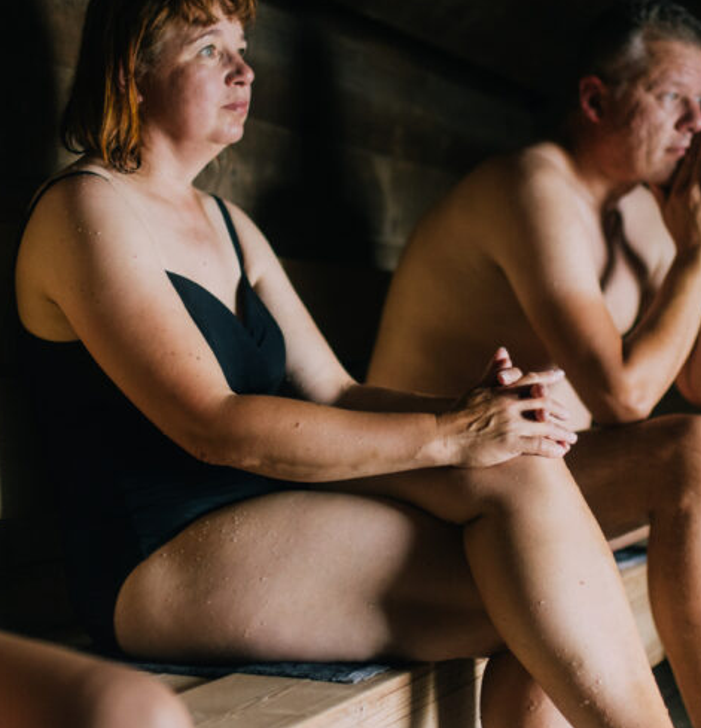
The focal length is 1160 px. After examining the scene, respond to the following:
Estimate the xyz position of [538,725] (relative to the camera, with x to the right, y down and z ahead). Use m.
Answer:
(0.19, 0.36, 1.16)

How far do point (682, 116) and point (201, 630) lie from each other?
3.85ft

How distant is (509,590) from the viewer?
1077 millimetres

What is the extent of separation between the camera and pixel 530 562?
1.06 meters

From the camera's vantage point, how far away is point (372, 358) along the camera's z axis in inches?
73.3

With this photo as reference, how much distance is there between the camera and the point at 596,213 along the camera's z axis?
1862 mm

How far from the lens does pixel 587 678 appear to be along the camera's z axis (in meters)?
1.05

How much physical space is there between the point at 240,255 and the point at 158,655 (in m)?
0.51

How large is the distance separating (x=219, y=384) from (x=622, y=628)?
44 centimetres

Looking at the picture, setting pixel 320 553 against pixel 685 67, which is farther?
pixel 685 67

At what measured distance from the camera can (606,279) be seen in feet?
6.06

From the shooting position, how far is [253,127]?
1901mm

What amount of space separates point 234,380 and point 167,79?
357 millimetres

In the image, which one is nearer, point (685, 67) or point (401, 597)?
point (401, 597)

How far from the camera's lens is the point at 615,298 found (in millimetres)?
1867

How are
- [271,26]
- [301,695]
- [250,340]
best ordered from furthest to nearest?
[271,26] > [250,340] > [301,695]

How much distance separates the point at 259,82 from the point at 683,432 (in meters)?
0.94

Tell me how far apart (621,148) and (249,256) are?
2.29 ft

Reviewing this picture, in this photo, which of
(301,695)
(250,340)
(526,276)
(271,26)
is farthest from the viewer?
(271,26)

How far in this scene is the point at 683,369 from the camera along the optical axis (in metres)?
1.89

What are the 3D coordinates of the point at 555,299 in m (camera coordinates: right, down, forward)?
(0.27, -0.09, 1.56)

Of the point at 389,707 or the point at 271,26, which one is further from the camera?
the point at 271,26

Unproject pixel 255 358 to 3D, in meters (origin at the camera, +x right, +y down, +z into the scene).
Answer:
(-0.11, -0.01, 1.33)
